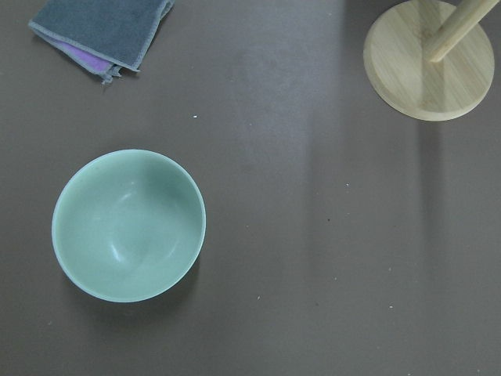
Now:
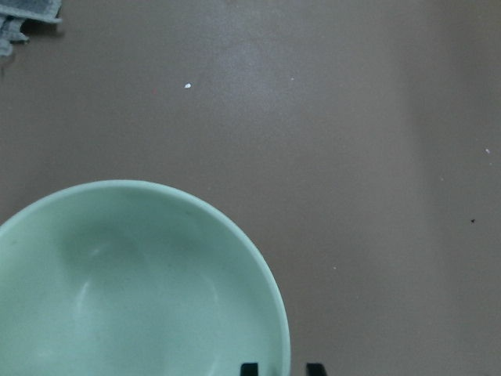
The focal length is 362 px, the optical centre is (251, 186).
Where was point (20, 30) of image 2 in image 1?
[118, 72]
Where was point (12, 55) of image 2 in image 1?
[111, 83]
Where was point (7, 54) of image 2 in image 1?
[109, 82]
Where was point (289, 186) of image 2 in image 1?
[234, 179]
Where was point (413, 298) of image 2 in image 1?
[285, 251]
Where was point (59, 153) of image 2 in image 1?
[122, 136]
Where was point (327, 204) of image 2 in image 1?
[252, 193]
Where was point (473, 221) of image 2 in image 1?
[328, 220]
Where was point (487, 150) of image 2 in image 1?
[347, 184]
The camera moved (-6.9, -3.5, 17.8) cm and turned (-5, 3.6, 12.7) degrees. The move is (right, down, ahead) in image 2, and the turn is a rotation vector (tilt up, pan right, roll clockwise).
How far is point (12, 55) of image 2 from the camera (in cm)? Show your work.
Match in image 1: (111, 83)
Lens distortion: small
Without the rotation = (111, 83) rotated by (5, -3.6, -12.7) degrees = (56, 83)
Shift in x = 56 - 12 = 44 px
Pixels from centre = 56 - 251 = -195 px
Depth = (focal length × move right - pixels from centre × move ahead) / shift = (362 × (-6.9) - (-195) × 17.8) / 44 = (-2497.8 - (-3471)) / 44 = 973.2 / 44 = 22.1 cm
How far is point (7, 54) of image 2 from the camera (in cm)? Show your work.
Match in image 1: (109, 82)
Lens distortion: small
Without the rotation = (109, 82) rotated by (5, -3.6, -12.7) degrees = (54, 82)
Shift in x = 54 - 7 = 47 px
Pixels from centre = 54 - 251 = -197 px
Depth = (focal length × move right - pixels from centre × move ahead) / shift = (362 × (-6.9) - (-197) × 17.8) / 47 = (-2497.8 - (-3506.6)) / 47 = 1008.8 / 47 = 21.5 cm
